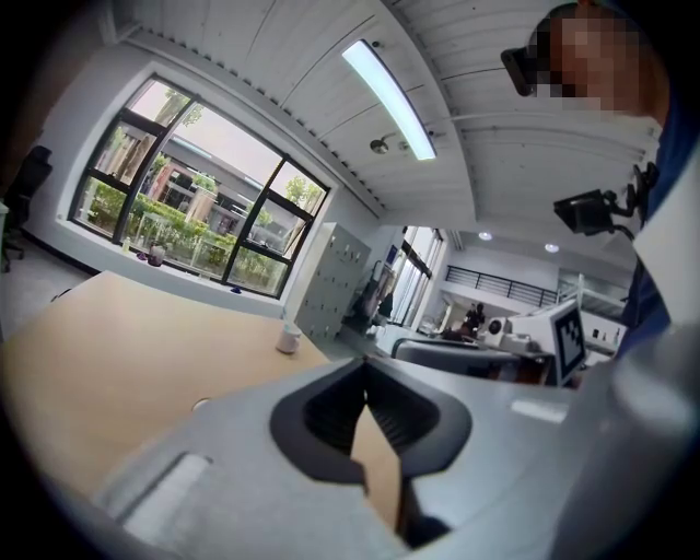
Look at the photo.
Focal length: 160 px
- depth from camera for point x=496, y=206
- Roughly 1.71 m.
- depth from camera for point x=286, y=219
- Roughly 2.42 m.
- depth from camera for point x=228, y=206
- Roughly 1.83 m.
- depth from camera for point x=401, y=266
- Roughly 4.44 m.
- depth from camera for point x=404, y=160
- Roughly 1.81 m.
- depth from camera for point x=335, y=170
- Roughly 2.27 m.
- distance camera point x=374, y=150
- Roughly 1.40 m.
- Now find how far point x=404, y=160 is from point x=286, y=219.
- Roughly 1.92 m.
